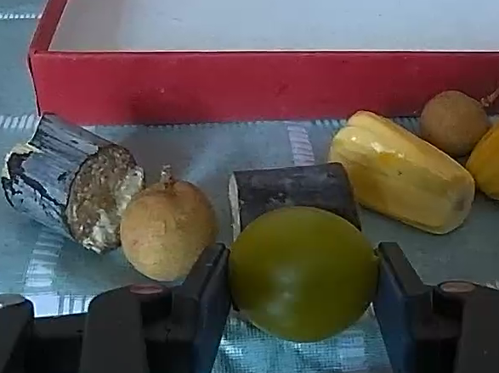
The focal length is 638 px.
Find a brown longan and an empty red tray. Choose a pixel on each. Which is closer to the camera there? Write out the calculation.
Brown longan: at (168, 227), depth ≈ 17.5 cm
Empty red tray: at (351, 78), depth ≈ 25.0 cm
Compare the depths: 17.5 < 25.0
Closer to the camera: brown longan
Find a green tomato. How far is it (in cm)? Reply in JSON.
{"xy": [304, 274], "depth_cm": 13.0}
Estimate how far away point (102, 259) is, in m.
0.18
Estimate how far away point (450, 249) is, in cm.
20.5
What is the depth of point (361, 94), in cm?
25.6
